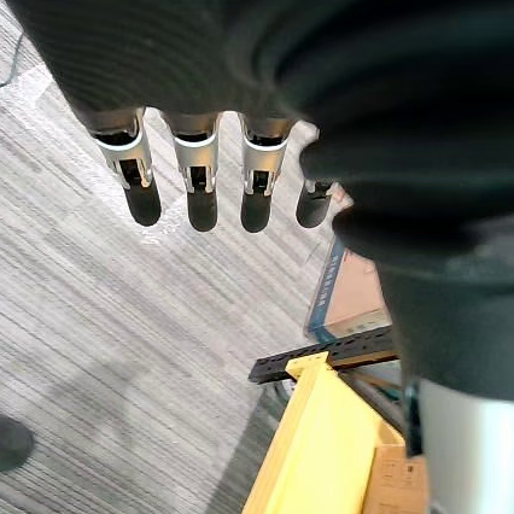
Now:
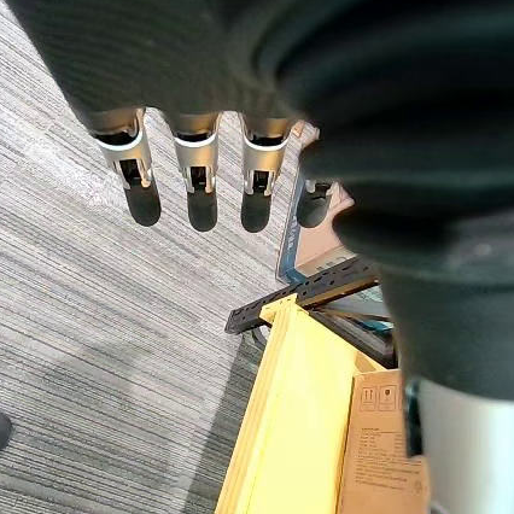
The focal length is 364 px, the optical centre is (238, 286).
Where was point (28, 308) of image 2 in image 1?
[70, 331]
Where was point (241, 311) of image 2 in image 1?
[267, 362]
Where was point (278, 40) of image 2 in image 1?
on the gripper
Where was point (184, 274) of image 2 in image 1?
[216, 317]
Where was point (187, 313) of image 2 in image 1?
[214, 355]
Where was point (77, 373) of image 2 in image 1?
[103, 400]
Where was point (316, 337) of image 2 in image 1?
[341, 399]
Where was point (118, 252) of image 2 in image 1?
[159, 289]
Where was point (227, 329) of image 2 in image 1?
[250, 378]
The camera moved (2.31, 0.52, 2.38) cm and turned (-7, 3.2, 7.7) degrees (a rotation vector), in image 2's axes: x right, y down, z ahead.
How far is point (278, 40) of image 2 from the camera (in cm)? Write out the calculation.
In image 1: it moves with the camera, so can't triangulate
Depth ≈ 5.3 cm
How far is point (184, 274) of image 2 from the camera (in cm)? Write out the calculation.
In image 1: (216, 317)
Lens distortion: small
Corrected for the turn = (216, 317) rotated by (7, -3.2, -7.7) degrees = (197, 277)
Parallax in x = 197 - 184 = 13 px
Pixels from centre = 197 - 238 = -41 px
Depth = (focal length · move right - pixels from centre · move ahead) / parallax = (364 · 2.31 - (-41) · 2.38) / 13 = (840.84 - (-97.58)) / 13 = 938.42 / 13 = 72.2 cm
